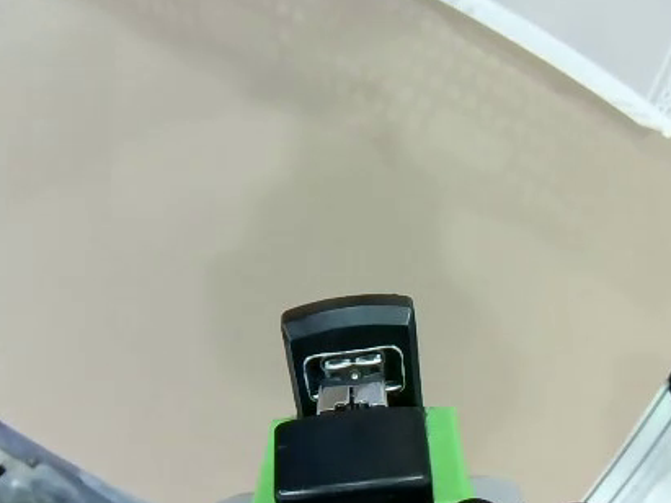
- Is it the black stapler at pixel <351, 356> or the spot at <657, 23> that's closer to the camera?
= black stapler at pixel <351, 356>
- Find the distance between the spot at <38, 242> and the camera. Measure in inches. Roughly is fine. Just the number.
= 15
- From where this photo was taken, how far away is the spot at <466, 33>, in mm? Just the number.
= 349
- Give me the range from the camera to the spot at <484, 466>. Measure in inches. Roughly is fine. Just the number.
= 16
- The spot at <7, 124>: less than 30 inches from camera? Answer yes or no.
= Yes.
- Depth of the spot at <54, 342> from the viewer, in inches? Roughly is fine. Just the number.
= 16
